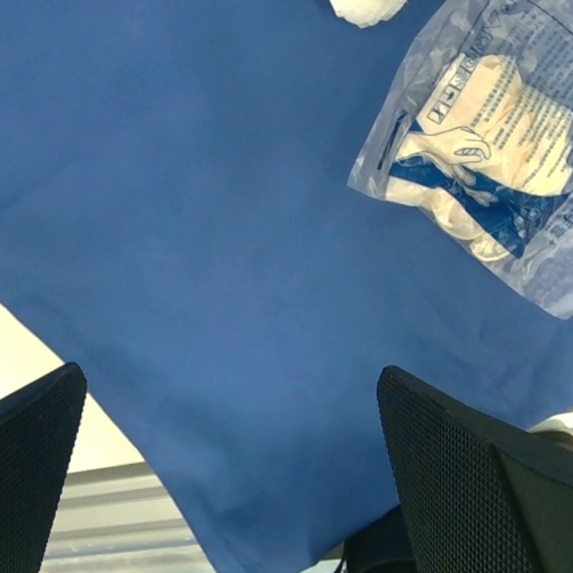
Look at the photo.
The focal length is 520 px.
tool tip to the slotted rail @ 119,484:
240 millimetres
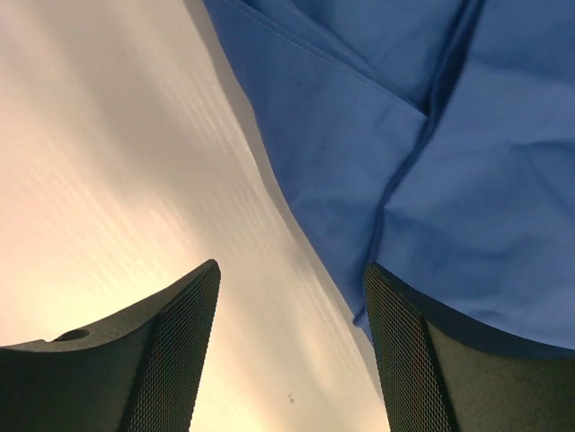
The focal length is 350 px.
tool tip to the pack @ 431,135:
115 millimetres
